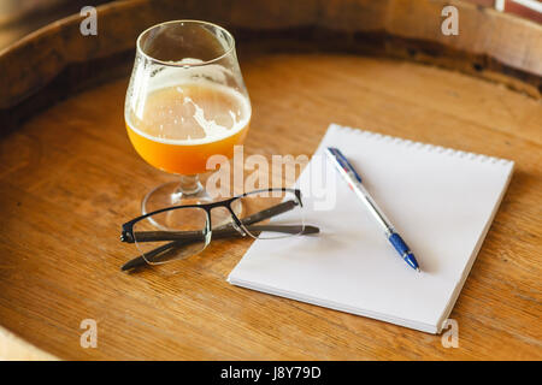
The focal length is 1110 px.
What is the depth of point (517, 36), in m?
0.92
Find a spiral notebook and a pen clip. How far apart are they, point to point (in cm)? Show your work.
Spiral notebook: pixel (360, 247), depth ≈ 76.8 cm
Pen clip: pixel (343, 161), depth ≈ 83.9 cm
Offset across the image ≈ 6.2 cm
Depth offset = 83.9 − 76.8 = 7.1 cm
Distance = √(offset across the image² + depth offset²) = √(6.2² + 7.1²) = 9.4 cm
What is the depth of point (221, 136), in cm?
76.0
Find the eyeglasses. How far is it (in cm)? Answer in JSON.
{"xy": [214, 223], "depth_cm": 79.7}
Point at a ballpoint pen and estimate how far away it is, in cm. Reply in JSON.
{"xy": [371, 206], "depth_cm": 79.4}
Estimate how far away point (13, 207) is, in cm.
81.0
